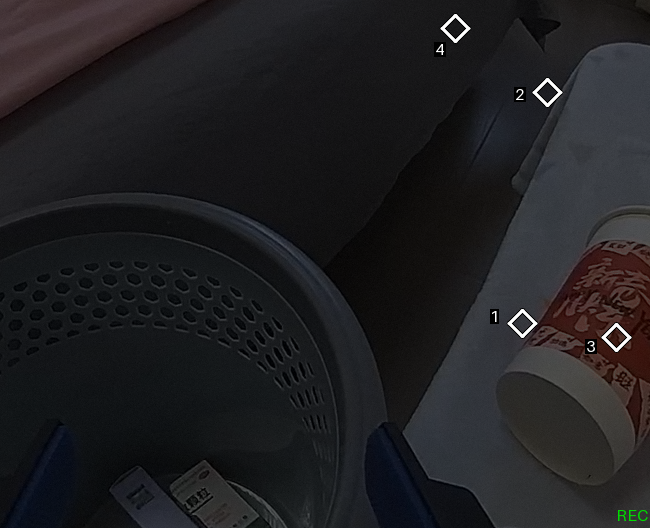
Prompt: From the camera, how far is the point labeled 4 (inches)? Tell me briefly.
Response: About 28.1 inches.

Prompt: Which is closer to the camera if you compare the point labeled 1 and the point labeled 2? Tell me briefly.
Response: Looks like the point labeled 1.

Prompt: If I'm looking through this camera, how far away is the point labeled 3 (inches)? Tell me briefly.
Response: 6.3 inches, roughly.

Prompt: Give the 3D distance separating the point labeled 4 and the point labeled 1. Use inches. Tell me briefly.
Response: Close to 23.3 inches.

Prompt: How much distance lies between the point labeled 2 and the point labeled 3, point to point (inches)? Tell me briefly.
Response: Roughly 49.6 inches.

